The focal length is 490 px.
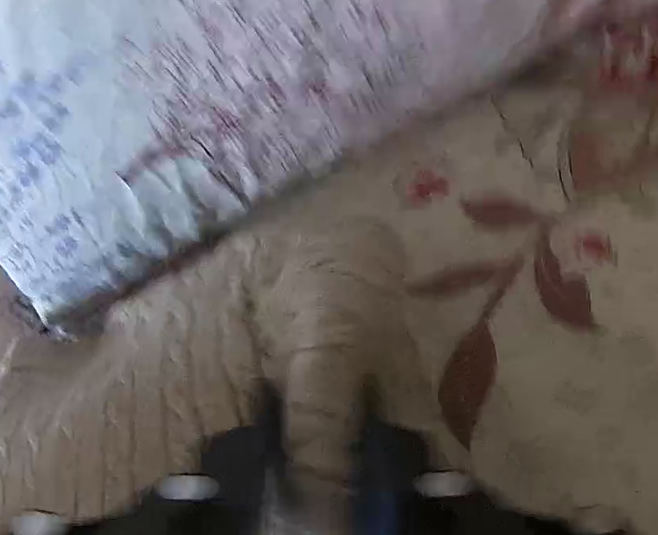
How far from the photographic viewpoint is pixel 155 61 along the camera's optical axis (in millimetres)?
169

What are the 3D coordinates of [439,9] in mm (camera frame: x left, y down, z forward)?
(-39, -90, 154)

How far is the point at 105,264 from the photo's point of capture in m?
0.237

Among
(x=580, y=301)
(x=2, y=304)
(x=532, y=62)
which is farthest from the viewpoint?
(x=2, y=304)

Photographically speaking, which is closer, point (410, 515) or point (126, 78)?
point (410, 515)

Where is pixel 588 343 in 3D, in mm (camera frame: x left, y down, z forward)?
(-74, 22, 127)

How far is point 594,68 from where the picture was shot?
0.169 meters

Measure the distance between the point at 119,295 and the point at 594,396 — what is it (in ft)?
0.782

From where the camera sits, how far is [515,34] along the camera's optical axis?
164 mm

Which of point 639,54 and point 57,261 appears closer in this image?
point 639,54

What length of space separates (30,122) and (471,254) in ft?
0.645

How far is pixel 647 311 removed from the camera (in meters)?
0.120

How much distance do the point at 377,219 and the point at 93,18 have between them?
0.142 meters

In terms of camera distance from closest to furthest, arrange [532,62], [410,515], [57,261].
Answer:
[410,515]
[532,62]
[57,261]

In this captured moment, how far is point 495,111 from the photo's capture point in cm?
18.8

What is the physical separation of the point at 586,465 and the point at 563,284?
0.182 feet

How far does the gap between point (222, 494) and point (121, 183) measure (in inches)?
6.35

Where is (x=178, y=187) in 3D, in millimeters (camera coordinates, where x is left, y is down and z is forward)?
(65, -35, 206)

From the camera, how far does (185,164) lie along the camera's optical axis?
7.78 inches

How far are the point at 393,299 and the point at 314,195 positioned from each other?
0.253ft

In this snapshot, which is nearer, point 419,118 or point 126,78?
point 126,78

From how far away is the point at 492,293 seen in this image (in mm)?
154

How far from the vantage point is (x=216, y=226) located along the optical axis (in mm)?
232
